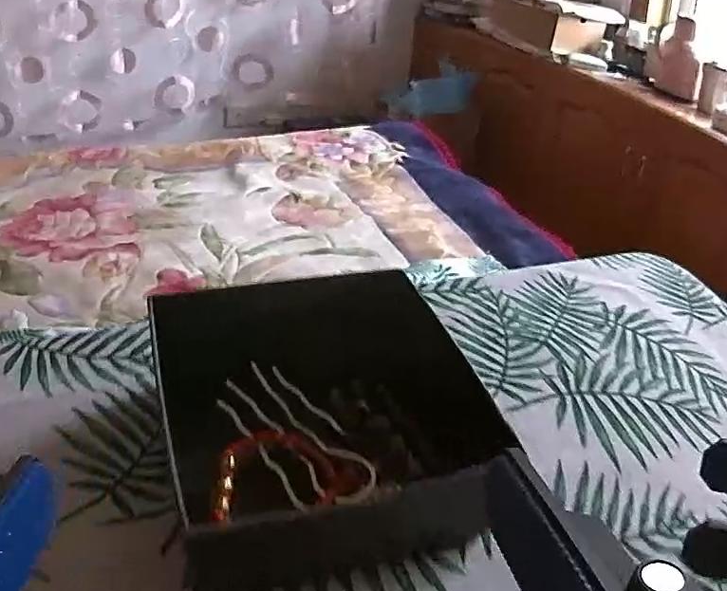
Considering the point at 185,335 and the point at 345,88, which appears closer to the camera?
the point at 185,335

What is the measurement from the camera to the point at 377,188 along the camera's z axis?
48.07 inches

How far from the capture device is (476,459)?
0.765 feet

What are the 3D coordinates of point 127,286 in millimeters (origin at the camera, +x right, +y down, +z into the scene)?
(-344, -13, 809)

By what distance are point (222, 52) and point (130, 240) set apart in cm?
121.3

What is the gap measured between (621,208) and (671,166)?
20.8 cm

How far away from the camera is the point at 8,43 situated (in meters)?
1.499

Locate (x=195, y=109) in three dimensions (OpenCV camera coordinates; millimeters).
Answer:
(-583, -666, 1942)

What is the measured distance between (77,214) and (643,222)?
135.6 cm

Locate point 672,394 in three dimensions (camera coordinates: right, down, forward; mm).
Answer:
(199, 61, 332)

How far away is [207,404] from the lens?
265mm

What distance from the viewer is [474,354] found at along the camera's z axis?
340 mm

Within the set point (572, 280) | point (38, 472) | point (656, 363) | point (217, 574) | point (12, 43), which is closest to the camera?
point (38, 472)

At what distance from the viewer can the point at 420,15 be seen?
2109 mm

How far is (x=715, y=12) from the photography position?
1578 millimetres

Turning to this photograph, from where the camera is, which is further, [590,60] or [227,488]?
[590,60]

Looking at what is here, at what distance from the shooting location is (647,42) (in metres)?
1.589

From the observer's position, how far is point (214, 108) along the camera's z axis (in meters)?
1.974

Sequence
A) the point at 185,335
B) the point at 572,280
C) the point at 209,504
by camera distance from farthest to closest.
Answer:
the point at 572,280, the point at 185,335, the point at 209,504

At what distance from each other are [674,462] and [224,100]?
198.0cm

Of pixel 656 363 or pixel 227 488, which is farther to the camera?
pixel 656 363

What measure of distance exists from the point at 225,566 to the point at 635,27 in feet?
6.494

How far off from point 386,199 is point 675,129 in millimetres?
781
